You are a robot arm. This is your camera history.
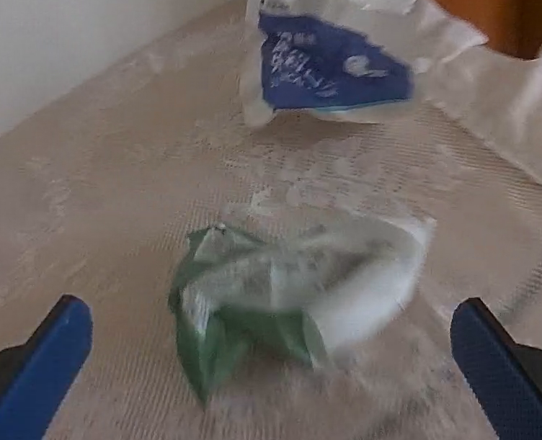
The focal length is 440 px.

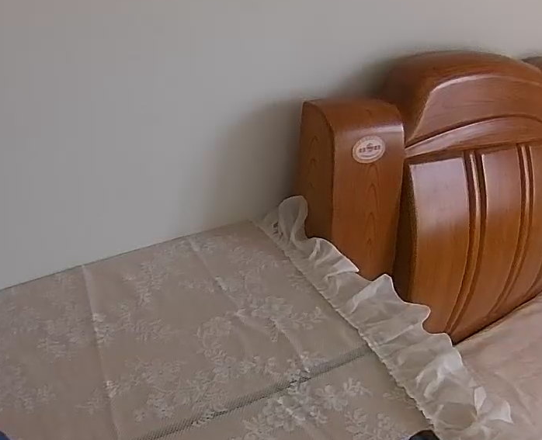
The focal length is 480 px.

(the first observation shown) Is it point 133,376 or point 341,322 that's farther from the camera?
Point 133,376

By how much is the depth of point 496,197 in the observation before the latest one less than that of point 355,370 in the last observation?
11.8 inches

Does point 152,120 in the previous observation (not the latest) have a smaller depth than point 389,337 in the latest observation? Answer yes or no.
Yes

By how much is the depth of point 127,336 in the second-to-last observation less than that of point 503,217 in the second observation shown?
25.5 inches

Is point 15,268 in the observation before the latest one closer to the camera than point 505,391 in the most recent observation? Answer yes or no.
Yes

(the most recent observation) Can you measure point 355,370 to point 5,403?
~14.4 inches

